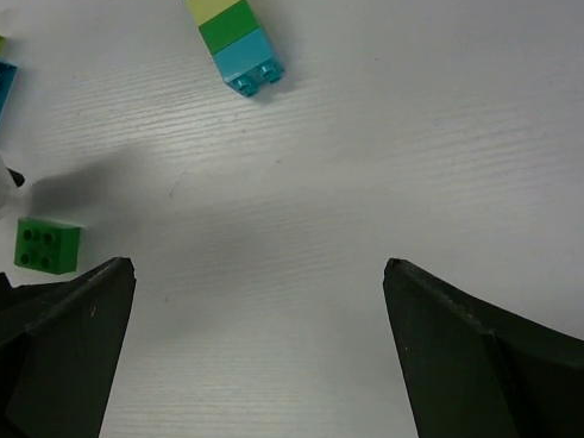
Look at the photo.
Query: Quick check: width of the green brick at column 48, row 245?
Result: around 4.0 cm
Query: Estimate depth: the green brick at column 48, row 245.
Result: around 30.4 cm
